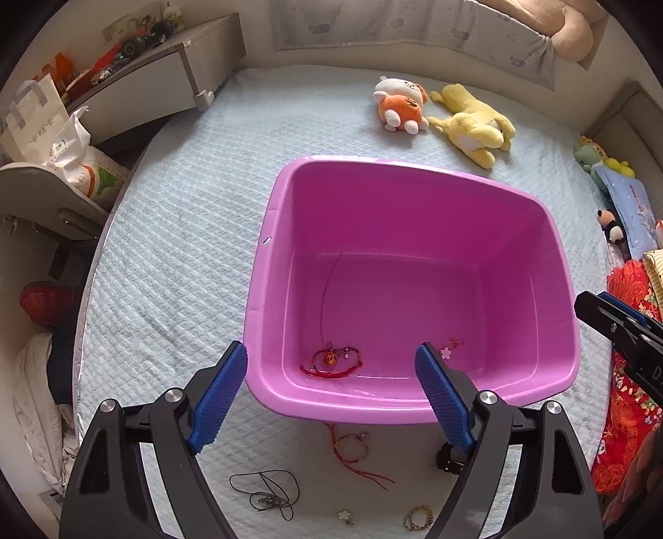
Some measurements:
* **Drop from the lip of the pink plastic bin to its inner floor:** 18 centimeters
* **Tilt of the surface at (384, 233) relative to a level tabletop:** 87°
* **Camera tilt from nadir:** 22°
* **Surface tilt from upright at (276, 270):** 8°
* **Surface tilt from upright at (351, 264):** 88°
